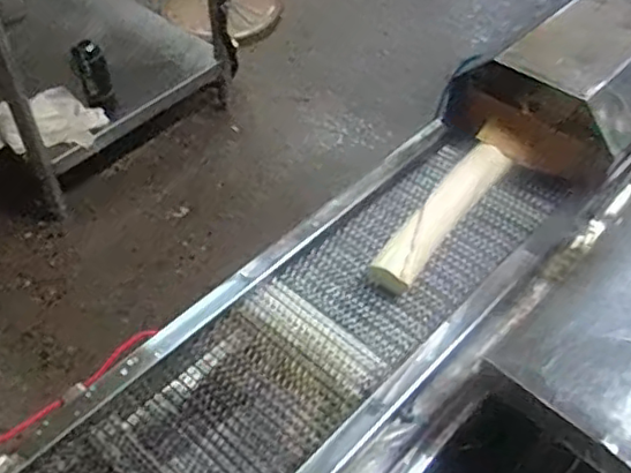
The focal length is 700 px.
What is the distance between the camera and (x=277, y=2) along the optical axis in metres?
2.32

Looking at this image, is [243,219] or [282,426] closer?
[282,426]

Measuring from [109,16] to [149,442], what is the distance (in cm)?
168.2

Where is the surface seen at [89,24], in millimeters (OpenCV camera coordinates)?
(-658, -616, 2013)

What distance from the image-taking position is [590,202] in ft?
2.63

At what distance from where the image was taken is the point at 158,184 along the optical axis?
182.7 centimetres

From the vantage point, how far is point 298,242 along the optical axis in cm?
77.6

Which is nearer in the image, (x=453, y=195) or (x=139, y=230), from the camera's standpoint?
(x=453, y=195)

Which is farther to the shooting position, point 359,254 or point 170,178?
point 170,178

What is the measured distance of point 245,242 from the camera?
1.81 metres

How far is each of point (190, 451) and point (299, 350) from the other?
0.458 feet

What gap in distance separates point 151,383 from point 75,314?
3.515 ft

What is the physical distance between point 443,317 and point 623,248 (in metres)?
0.22

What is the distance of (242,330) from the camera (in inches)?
27.33

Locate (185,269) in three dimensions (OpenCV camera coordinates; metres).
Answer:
(-0.329, 0.083, 1.759)

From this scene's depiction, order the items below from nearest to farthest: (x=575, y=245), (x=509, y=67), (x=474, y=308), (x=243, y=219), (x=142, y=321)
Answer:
(x=474, y=308), (x=509, y=67), (x=575, y=245), (x=142, y=321), (x=243, y=219)

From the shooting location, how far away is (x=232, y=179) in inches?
73.77

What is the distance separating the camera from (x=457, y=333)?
2.270ft

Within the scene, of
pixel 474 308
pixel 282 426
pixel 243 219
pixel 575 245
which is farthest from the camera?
pixel 243 219

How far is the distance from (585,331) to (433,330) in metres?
0.15

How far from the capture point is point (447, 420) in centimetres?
83.0

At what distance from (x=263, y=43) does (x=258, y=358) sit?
69.44 inches

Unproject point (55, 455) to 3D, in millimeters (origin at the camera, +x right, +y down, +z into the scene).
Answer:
(-229, 193, 609)
